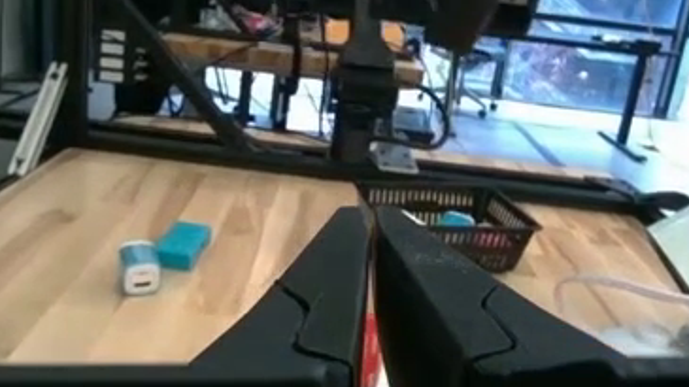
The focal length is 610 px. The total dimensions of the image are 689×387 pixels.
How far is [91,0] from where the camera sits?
0.712m

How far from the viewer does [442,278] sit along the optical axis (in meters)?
0.078

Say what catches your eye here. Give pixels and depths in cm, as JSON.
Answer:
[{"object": "table", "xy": [4, 253], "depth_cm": 50.2}, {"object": "black tray", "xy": [455, 219], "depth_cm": 61.6}]

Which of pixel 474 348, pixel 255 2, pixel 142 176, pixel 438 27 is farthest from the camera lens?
pixel 255 2

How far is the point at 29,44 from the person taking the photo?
11.636 feet

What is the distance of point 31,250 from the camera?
51.4 centimetres

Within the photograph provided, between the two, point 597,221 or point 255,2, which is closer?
point 597,221

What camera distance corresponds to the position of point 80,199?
626mm

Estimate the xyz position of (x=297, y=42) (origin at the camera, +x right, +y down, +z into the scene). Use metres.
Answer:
(-0.136, -0.436, 1.735)

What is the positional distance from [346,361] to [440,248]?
0.032 m

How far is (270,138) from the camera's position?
0.879m

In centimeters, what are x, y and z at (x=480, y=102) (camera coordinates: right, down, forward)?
(99.4, -67.1, 450.5)

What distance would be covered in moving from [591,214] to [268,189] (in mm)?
403

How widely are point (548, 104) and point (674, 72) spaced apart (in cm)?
92.6

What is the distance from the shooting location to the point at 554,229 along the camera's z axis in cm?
71.8

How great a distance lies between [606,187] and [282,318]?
837mm

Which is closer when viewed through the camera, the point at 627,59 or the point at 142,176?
the point at 142,176

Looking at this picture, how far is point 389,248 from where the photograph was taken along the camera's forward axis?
9.0cm
